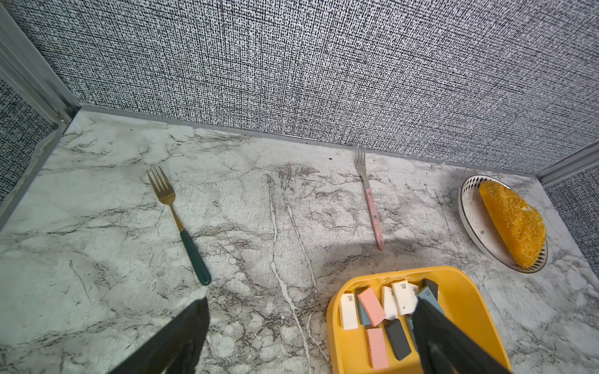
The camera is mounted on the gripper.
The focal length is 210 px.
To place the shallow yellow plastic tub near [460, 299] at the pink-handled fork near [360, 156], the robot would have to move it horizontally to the left in the image.
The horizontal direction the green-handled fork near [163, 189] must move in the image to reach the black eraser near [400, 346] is right.
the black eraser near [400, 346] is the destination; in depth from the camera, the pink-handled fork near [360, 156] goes closer
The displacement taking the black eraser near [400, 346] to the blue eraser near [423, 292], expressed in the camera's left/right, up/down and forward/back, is 1.8 inches right, 2.4 inches up and 1.0 inches forward.
